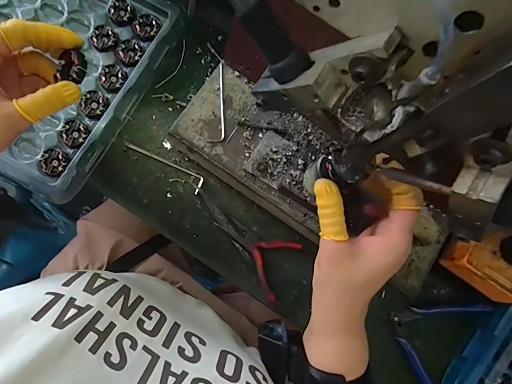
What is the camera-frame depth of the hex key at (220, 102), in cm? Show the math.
Opposite edges: (223, 62), (210, 143)
Actual size across the line of sight ≈ 8.7 cm
Size in the image = sqrt((223 - 210)^2 + (143 - 62)^2) = 82 px
Focal length ≈ 320 px
Depth = focal length * actual size / size in the image = 320 * 8.7 / 82 = 34.0 cm
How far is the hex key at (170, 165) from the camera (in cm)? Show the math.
Opposite edges: (125, 142), (198, 192)
Actual size across the line of sight ≈ 10.3 cm
Size in the image = sqrt((198 - 125)^2 + (192 - 142)^2) = 88 px
Depth = focal length * actual size / size in the image = 320 * 10.3 / 88 = 37.5 cm
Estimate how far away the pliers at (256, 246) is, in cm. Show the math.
Opposite edges: (198, 191), (302, 249)
Actual size across the line of sight ≈ 13.2 cm
Size in the image = sqrt((302 - 198)^2 + (249 - 191)^2) = 119 px
Depth = focal length * actual size / size in the image = 320 * 13.2 / 119 = 35.5 cm
